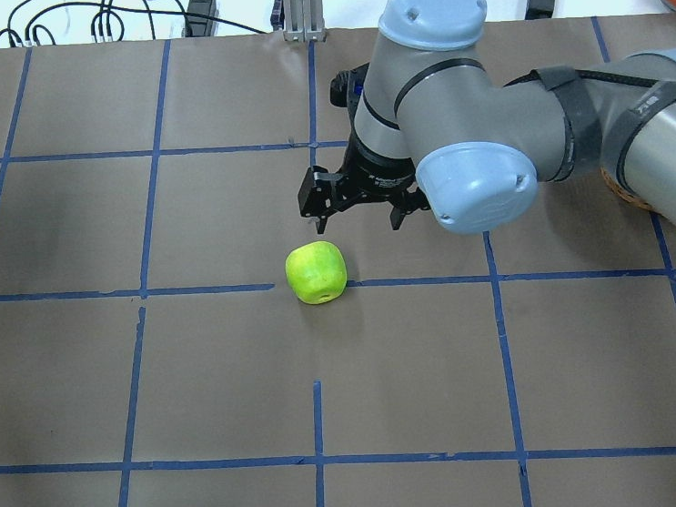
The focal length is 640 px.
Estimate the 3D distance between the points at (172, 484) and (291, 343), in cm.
23.3
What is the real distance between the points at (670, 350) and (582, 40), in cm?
53.4
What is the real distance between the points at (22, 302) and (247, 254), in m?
0.33
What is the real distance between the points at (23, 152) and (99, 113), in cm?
13.5
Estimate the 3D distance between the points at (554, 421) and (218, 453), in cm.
42.0
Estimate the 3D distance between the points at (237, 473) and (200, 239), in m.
0.34
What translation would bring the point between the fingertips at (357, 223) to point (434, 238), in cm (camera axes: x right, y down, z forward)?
12.2, 0.6, 14.3
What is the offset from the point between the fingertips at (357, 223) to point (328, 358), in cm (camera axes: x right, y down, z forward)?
-3.0, 16.9, 7.9
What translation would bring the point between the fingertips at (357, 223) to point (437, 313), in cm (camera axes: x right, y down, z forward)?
11.7, 11.1, 10.0
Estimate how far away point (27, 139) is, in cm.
102.3
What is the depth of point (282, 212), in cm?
93.8
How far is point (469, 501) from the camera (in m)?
0.76
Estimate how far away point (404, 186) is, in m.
0.64
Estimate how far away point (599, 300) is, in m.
0.85
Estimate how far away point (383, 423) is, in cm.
80.0
